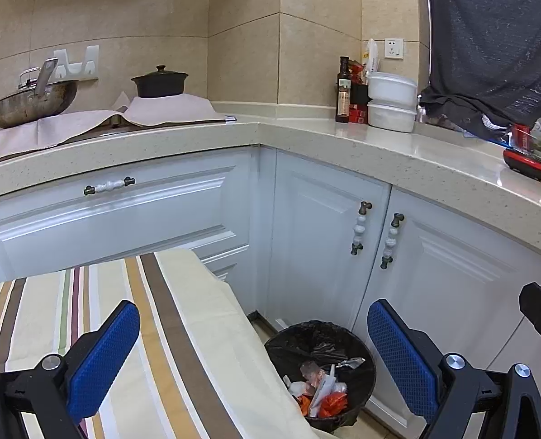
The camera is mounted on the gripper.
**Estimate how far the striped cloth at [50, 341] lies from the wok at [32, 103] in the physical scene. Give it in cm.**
Roughly 58.5 centimeters.

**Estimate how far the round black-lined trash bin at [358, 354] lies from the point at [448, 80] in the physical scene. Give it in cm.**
Roughly 98.6 centimeters.

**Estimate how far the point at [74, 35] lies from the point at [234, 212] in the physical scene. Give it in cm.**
Roughly 94.6 centimeters.

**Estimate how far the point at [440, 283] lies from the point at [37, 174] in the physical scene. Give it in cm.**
Roughly 80.9 centimeters.

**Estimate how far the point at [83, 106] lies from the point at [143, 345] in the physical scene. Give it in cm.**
Roughly 97.8 centimeters.

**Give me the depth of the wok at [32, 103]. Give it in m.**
About 0.467 meters.

